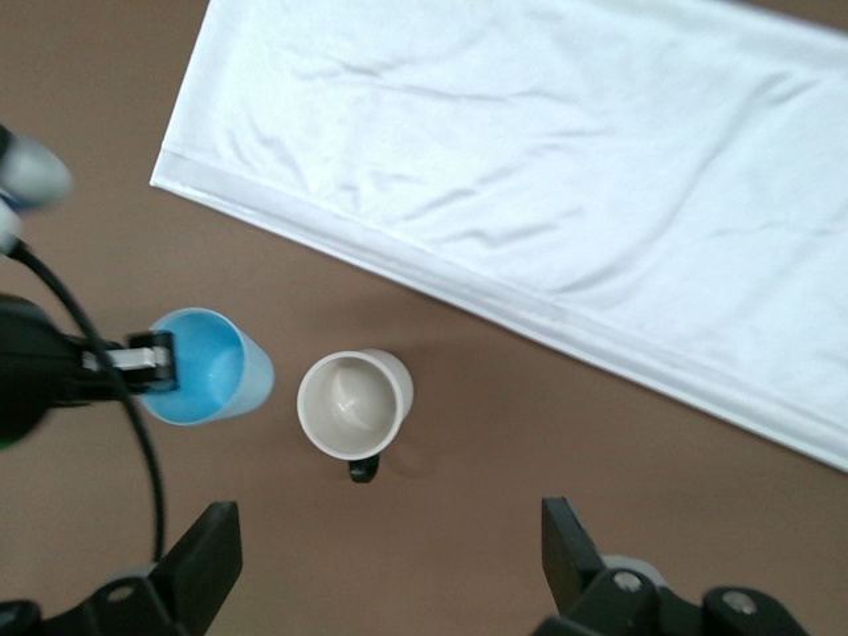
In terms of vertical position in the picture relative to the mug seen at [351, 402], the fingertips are further down.
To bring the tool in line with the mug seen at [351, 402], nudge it left.
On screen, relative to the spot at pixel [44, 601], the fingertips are higher.
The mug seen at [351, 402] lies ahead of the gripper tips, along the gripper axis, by 323 millimetres.
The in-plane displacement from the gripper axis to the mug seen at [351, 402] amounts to 58 millimetres to the left and 56 millimetres down.
